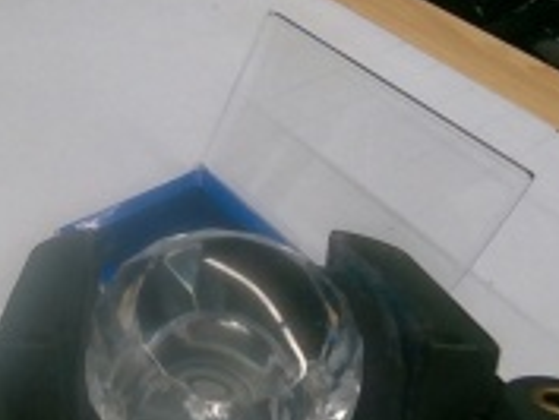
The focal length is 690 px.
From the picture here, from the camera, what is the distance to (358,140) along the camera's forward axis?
30.3 cm

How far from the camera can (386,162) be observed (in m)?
0.30

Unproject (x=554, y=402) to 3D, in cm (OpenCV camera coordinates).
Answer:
(2.8, 2.0, 7.5)

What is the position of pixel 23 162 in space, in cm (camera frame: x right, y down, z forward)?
(-13.8, -2.6, 35.7)

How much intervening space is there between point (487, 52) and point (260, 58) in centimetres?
28.6

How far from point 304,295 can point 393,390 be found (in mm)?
17

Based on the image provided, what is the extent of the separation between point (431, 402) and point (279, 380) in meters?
0.02

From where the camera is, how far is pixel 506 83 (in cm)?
52.6

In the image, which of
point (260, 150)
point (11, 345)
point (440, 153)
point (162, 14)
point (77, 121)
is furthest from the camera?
point (162, 14)

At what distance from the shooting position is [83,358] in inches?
3.19

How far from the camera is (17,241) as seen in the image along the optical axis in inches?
12.39

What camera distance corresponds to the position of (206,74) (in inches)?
17.58

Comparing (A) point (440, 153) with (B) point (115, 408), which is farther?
(A) point (440, 153)

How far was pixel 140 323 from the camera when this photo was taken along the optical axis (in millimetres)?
87

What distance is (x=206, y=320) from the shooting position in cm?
9.0

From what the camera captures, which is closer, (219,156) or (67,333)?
(67,333)

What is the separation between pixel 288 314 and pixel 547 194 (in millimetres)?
346
